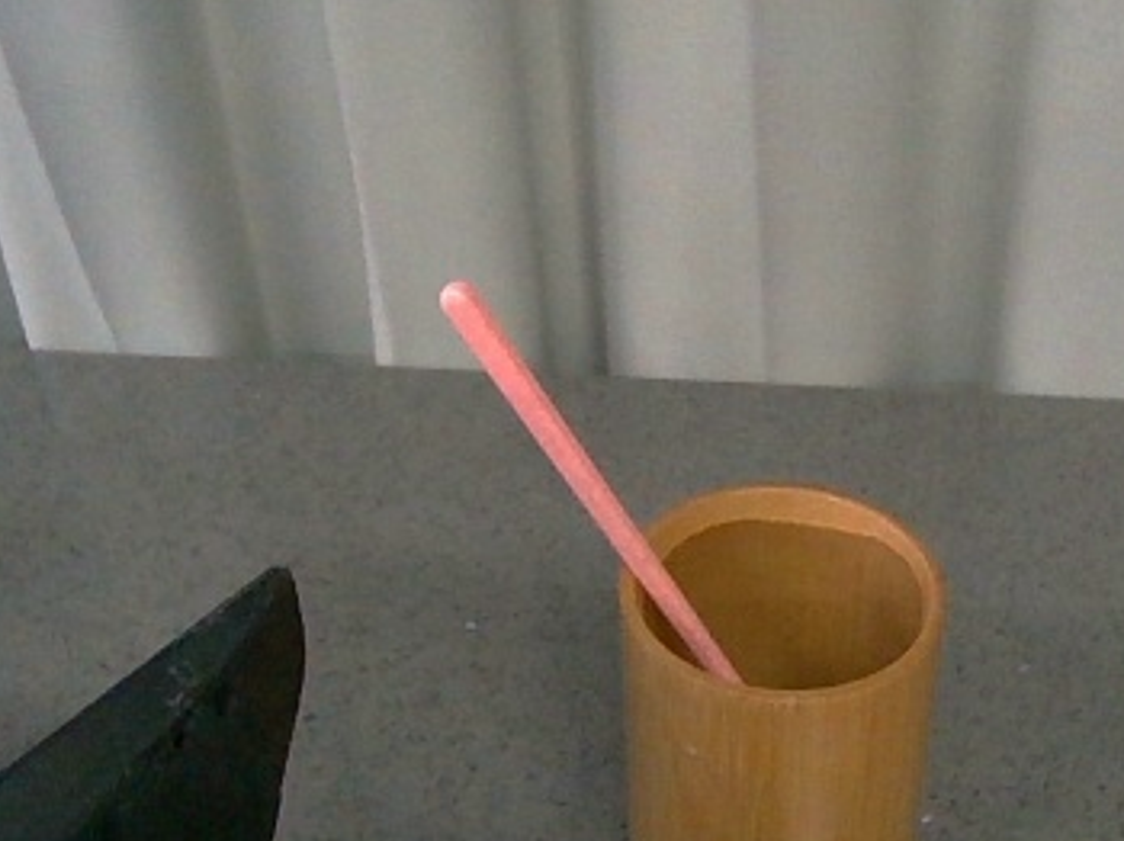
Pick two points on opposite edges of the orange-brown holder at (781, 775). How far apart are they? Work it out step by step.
Physical size ~ 7.6 cm
Opposite edges: (627, 759), (926, 759)
Apparent size = 926 - 627 = 299 px
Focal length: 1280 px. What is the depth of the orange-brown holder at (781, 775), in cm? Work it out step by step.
Depth = focal length * physical size / apparent size = 1280 * 7.6 / 299 = 32.5 cm
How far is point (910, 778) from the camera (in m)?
0.33
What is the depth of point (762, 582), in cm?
36.5
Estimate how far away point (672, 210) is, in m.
0.60
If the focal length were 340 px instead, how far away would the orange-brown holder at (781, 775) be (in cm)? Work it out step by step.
Depth = focal length * physical size / apparent size = 340 * 7.6 / 299 = 8.6 cm
